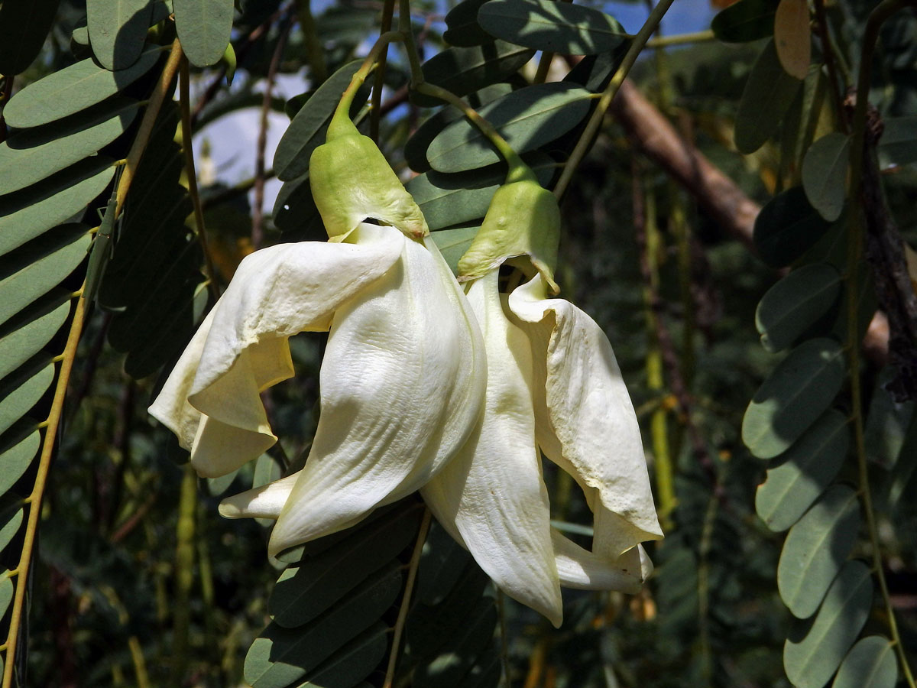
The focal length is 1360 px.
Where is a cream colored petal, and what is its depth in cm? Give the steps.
Location: (500, 471)
Edges: (487, 275), (517, 600)
Size in pixels = sqrt((517 - 487)^2 + (600 - 275)^2) = 326 px
Actual size: about 6.4 cm
Depth = focal length * actual size / size in pixels = 1360 * 6.4 / 326 = 26.7 cm
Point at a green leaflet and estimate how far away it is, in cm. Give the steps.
Location: (513, 123)
Edges: (428, 160), (590, 93)
Size in pixels = sqrt((590 - 428)^2 + (160 - 93)^2) = 175 px
Actual size: about 4.2 cm
Depth = focal length * actual size / size in pixels = 1360 * 4.2 / 175 = 32.6 cm
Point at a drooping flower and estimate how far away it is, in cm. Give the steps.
Location: (546, 417)
Edges: (517, 167), (558, 622)
Size in pixels = sqrt((558 - 517)^2 + (622 - 167)^2) = 457 px
Actual size: about 9.0 cm
Depth = focal length * actual size / size in pixels = 1360 * 9.0 / 457 = 26.8 cm
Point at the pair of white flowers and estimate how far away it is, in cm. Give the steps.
Location: (418, 395)
Edges: (231, 281), (660, 535)
Size in pixels = sqrt((660 - 231)^2 + (535 - 281)^2) = 499 px
Actual size: about 9.7 cm
Depth = focal length * actual size / size in pixels = 1360 * 9.7 / 499 = 26.4 cm
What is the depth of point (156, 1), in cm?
31.7
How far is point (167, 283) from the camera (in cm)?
36.3
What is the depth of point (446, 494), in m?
0.271
